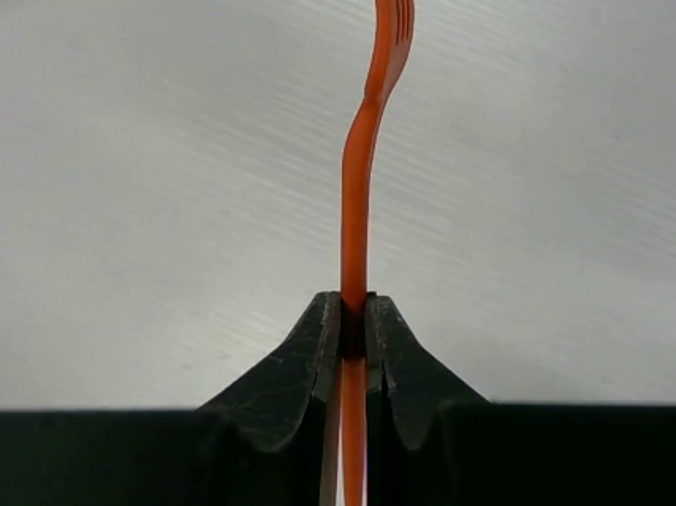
which of the orange fork at <355, 241> and point <268, 35> does the camera see from farther away
point <268, 35>
Checking: how far is point <377, 223> from my camera right now? Give it in inches.
9.9
Distance of point <7, 228> from camera < 20in? Answer yes or no.
yes
From this vantage point, how far off is point <622, 48>? Give it in inches.
8.5
I need to know which is nearer the camera, point <79, 323> or point <570, 154>.
point <570, 154>
How far is point <621, 68> from me, looking through this camera? Give it in inches.
8.5
